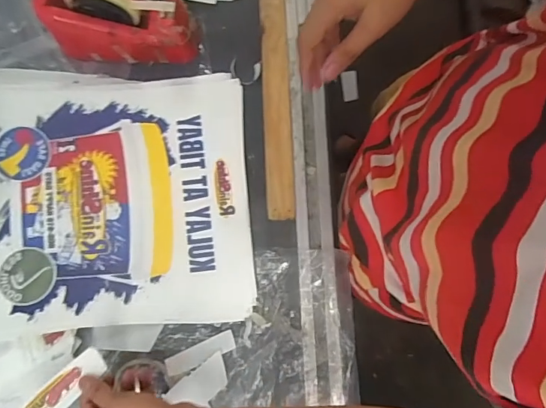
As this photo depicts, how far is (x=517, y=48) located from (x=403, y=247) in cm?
18.6

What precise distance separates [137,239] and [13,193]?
0.597ft

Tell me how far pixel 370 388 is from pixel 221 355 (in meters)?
0.938

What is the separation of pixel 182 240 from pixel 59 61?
330mm

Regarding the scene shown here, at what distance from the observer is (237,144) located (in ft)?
2.038

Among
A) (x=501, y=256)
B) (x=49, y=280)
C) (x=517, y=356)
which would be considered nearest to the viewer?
(x=517, y=356)

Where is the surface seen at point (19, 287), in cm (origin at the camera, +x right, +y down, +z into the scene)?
(-33.6, 11.0, 58.0)

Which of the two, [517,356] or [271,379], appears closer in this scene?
[517,356]

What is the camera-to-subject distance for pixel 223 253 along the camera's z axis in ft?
1.974

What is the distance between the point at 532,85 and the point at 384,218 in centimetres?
22.1

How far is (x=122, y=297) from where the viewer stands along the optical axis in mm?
584

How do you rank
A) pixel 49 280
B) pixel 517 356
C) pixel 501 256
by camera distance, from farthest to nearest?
1. pixel 49 280
2. pixel 501 256
3. pixel 517 356

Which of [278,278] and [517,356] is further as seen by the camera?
[278,278]

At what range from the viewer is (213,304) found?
0.590 m

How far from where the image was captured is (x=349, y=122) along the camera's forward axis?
1.372m

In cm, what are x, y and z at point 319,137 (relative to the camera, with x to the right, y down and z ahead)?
(6.7, -9.7, 62.8)

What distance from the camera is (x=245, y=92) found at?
0.637 meters

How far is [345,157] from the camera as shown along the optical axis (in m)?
1.403

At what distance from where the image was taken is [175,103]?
0.619 metres

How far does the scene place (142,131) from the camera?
614mm

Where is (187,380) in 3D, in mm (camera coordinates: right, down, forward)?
(-115, 235, 594)

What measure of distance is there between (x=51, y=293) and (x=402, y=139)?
48.6 cm

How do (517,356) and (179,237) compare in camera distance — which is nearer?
(517,356)
